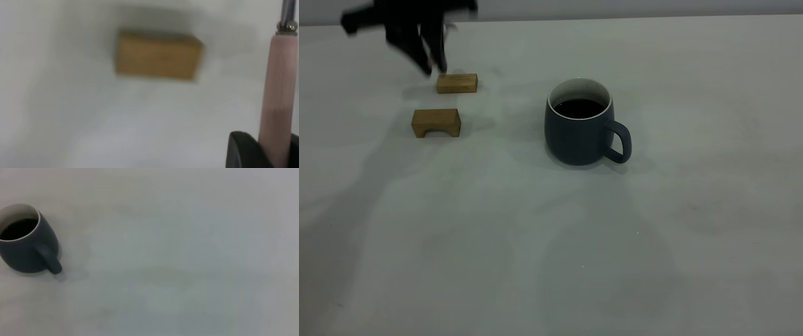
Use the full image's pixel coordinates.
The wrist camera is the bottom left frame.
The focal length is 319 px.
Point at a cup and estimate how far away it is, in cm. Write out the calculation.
Position in the image: (25, 246)
Endpoints: (27, 204), (27, 272)
Size in pixels = 272 - 204 = 68 px
Physical size ~ 11.3 cm
Distance from the camera = focal length * physical size / size in pixels = 319 * 11.3 / 68 = 53.0 cm
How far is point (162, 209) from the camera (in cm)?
63.2
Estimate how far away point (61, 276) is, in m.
0.553
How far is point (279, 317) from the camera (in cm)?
51.7
